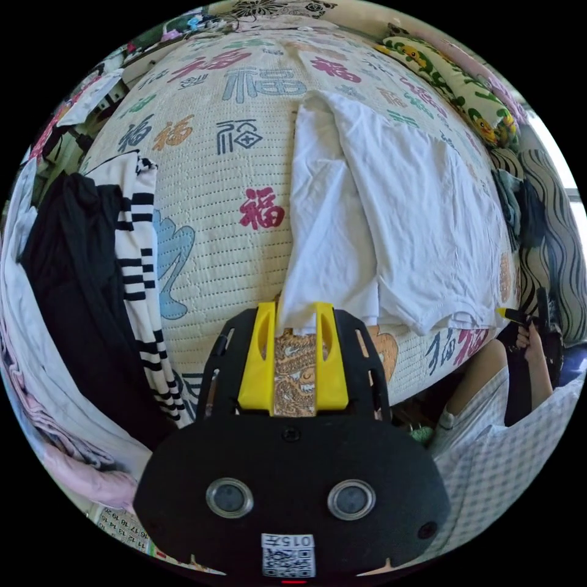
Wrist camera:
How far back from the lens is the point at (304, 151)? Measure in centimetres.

Looks like 18.5 centimetres.

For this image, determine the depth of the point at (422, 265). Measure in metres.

That's 0.216 metres.

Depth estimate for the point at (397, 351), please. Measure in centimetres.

Around 24.2 centimetres.

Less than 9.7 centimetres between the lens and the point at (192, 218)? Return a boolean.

false

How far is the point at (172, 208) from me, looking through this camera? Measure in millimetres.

The point at (172, 208) sits about 164 millimetres away.

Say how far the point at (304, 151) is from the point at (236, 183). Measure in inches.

They're about 4.2 inches apart.

